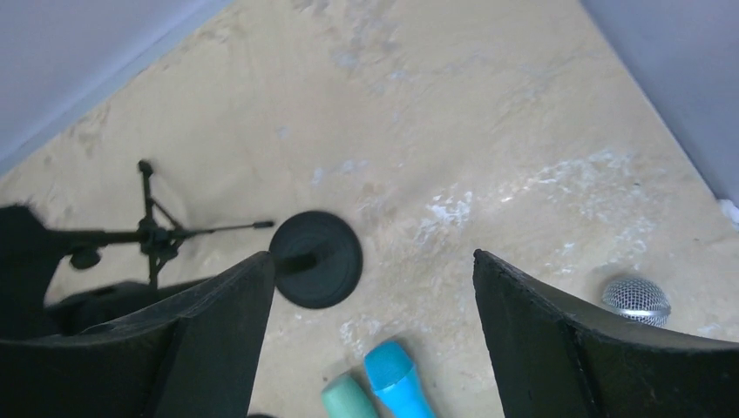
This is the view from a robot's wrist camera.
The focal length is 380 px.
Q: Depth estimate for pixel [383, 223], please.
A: Approximately 16.3 inches
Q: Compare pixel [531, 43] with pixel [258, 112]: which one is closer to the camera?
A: Pixel [531, 43]
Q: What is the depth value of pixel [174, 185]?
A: Approximately 18.7 inches
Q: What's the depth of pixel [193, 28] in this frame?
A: Approximately 18.9 inches
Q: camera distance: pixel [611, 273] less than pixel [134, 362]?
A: No
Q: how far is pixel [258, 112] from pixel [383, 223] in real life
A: Approximately 8.0 inches
